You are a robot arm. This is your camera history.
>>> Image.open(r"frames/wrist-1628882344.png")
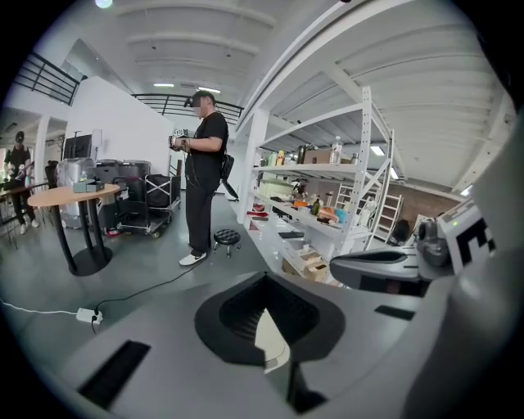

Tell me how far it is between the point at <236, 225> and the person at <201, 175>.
1.47 meters
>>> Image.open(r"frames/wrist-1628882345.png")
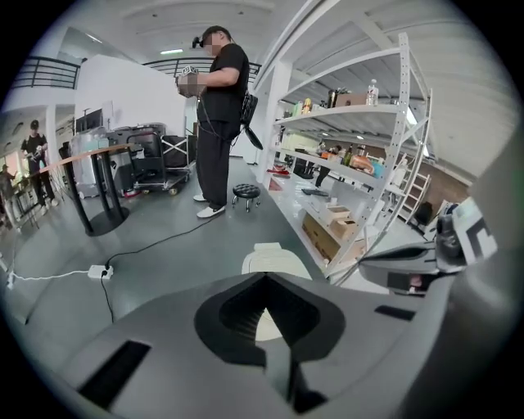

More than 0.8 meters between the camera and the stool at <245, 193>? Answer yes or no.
Yes
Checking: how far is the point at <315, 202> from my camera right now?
1.03 meters
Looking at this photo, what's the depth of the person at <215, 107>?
0.71 meters
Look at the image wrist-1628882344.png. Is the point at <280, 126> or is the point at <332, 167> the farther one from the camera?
The point at <280, 126>
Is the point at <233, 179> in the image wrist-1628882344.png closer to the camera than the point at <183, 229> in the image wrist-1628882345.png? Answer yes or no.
No
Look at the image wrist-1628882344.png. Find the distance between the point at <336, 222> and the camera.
0.84 meters
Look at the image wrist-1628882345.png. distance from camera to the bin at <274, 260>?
0.42 meters
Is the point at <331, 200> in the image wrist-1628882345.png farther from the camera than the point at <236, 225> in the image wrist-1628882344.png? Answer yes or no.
No
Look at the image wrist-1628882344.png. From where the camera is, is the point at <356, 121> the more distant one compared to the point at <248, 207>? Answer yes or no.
No
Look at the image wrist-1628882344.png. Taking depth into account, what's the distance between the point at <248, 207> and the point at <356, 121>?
2.07 meters
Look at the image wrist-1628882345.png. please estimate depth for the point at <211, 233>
1.01 meters
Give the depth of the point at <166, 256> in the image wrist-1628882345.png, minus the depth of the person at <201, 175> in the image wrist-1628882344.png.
-0.26 meters
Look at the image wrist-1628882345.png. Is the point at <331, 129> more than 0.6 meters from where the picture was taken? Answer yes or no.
Yes
